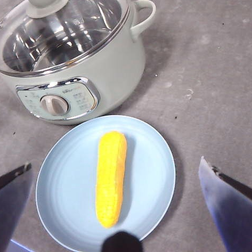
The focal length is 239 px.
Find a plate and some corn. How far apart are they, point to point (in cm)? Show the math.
Plate: at (151, 172), depth ≈ 33.7 cm
Corn: at (110, 177), depth ≈ 31.4 cm
Offset across the image ≈ 5.6 cm
Depth offset = 33.7 − 31.4 = 2.3 cm
Straight-line distance = √(offset across the image² + depth offset²) = √(5.6² + 2.3²) = 6.1 cm
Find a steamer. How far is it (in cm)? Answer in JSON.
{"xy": [119, 65], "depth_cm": 35.2}
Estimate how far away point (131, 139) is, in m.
0.38
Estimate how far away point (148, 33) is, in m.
0.52
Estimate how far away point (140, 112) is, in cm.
40.9
